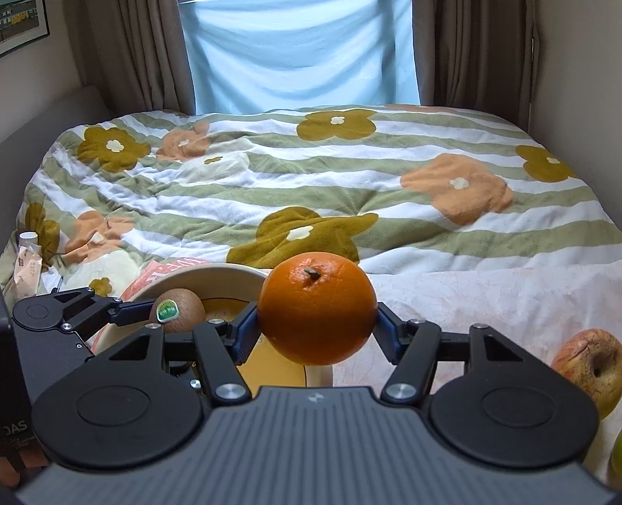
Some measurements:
If the photo were rotated 180 degrees, which side of the orange at 316,305 would the brown kiwi be on, right or left? Right.
If a robot told to pick up whichever of the brown kiwi or the orange at 316,305 is on the right grabbed the wrong one, which did it grab? The brown kiwi.
Using a depth slice that isolates whichever of the brown kiwi and the orange at 316,305 is nearer, would the slice exclude the orange at 316,305? No.
